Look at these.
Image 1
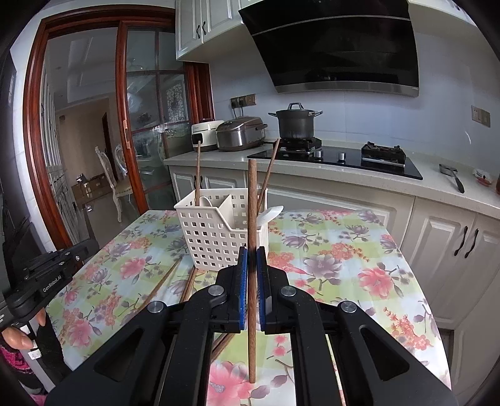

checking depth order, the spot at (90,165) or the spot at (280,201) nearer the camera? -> The spot at (280,201).
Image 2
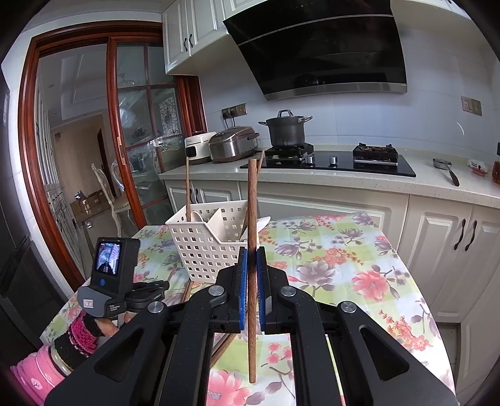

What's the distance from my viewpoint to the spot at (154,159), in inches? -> 58 in.
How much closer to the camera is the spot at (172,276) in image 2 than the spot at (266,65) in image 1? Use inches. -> 22 in.
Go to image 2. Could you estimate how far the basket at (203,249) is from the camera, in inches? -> 13 in.
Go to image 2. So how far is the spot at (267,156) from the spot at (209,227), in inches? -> 30 in.
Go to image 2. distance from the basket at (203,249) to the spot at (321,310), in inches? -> 11 in.
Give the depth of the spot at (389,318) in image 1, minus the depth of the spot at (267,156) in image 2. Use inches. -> -32 in.
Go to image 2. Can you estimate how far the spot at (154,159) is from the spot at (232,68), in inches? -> 39 in.
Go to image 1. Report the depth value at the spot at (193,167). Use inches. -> 46 in.
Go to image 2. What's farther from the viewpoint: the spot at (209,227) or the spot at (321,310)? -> The spot at (209,227).
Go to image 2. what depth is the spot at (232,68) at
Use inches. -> 50 in.
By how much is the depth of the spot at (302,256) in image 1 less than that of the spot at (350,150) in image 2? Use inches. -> 25 in.
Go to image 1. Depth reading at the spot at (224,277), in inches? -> 4 in.
